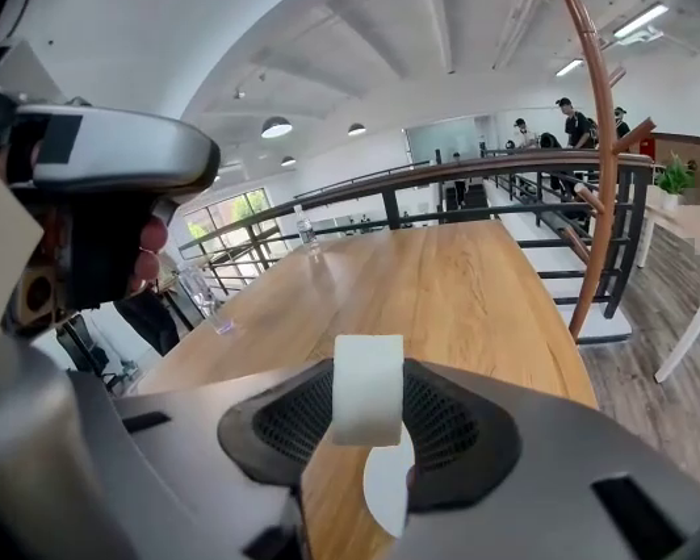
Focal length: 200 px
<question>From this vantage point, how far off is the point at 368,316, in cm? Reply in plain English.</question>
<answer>It's 42.2 centimeters away.</answer>
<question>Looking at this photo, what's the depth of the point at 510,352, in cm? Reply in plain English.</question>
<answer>The point at 510,352 sits about 23.5 centimeters away.</answer>
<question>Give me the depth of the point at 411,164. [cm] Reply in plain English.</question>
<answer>Around 523.3 centimeters.</answer>
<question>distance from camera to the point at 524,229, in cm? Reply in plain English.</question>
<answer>Estimated at 174.2 centimeters.</answer>
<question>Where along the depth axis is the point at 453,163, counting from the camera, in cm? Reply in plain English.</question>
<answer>The point at 453,163 sits about 68.2 centimeters away.</answer>
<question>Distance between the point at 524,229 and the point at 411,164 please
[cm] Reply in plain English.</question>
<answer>I get 454.8 centimeters.</answer>
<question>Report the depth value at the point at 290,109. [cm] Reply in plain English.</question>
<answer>It's roughly 403.5 centimeters from the lens.</answer>
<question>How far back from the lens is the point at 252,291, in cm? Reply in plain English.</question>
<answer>The camera is 72.9 centimeters from the point at 252,291.</answer>
